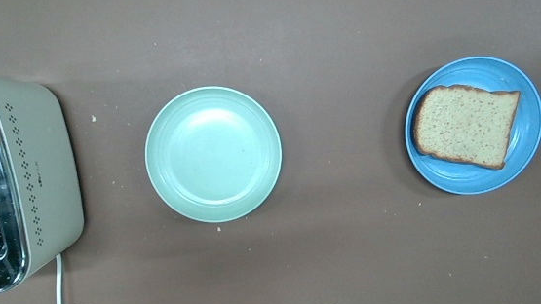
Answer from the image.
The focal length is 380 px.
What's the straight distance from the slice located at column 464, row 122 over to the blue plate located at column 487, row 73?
My estimate is 7.9 cm.
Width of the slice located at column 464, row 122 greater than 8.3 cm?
Yes.
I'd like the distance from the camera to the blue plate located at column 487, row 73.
Maybe 54.1 cm.
